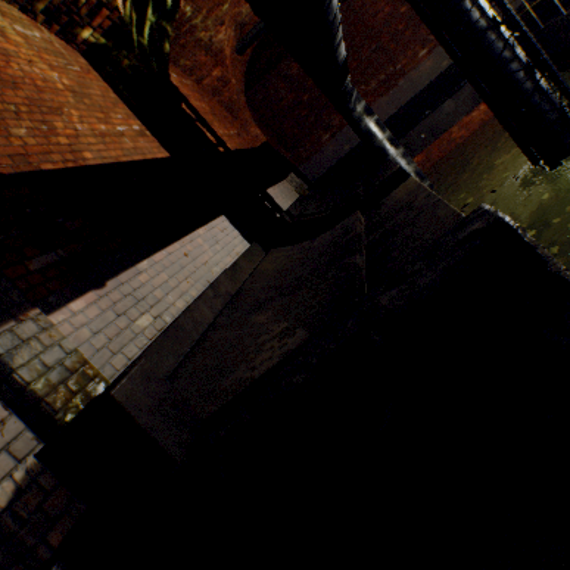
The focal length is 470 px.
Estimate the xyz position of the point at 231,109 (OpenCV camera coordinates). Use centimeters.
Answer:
(-125, -431, 1127)

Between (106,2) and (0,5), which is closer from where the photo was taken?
(0,5)

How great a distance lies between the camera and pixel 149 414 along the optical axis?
7.47 feet

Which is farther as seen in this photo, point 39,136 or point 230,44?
point 230,44

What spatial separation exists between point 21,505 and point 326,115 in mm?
15332

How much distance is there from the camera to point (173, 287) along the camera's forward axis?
14.3ft

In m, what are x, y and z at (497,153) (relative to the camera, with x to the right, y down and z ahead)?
(6.33, -3.92, 13.12)

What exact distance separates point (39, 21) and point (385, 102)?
1184cm

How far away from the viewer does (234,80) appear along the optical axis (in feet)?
36.7

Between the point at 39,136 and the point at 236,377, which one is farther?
the point at 39,136

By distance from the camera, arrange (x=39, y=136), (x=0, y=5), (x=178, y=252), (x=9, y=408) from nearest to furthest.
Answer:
(x=9, y=408), (x=39, y=136), (x=178, y=252), (x=0, y=5)

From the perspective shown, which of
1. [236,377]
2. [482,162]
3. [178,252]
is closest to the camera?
[236,377]

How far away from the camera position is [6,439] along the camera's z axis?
2278mm

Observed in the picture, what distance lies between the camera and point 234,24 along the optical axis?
10.2 m

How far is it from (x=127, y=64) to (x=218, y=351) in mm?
4824

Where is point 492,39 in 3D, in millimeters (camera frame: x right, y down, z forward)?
(2695, -3196, 5576)

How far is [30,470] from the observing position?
2275 mm

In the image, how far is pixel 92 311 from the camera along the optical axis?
3.36 meters

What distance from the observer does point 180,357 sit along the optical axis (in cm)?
362

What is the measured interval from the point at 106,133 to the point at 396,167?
4.94m

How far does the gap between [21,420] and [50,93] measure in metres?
3.74

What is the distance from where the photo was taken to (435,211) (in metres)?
3.68

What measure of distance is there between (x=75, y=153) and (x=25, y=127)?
0.47m
